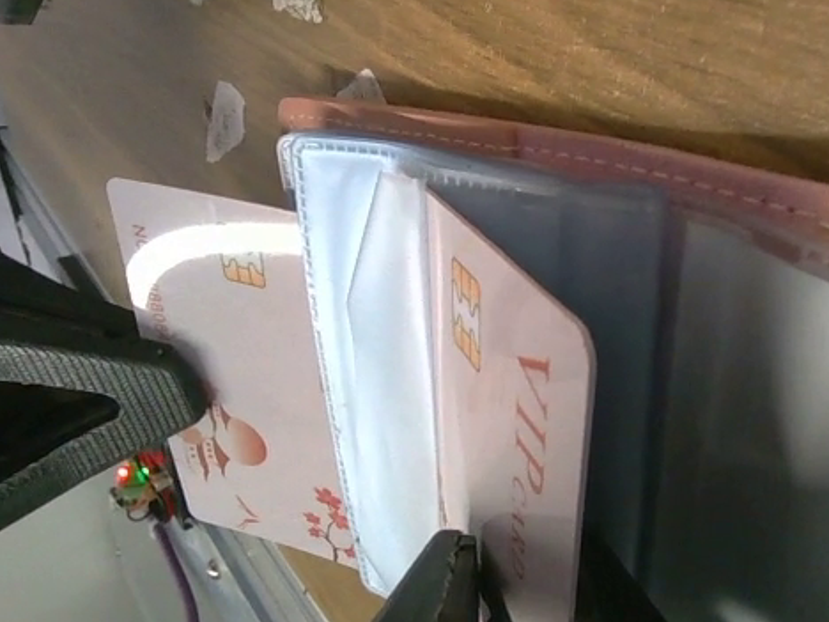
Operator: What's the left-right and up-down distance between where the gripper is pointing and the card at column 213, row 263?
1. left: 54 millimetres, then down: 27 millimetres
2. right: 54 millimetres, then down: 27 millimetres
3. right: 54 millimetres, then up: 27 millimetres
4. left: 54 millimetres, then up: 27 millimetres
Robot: 4.
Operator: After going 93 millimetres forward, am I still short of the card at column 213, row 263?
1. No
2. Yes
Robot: 1.
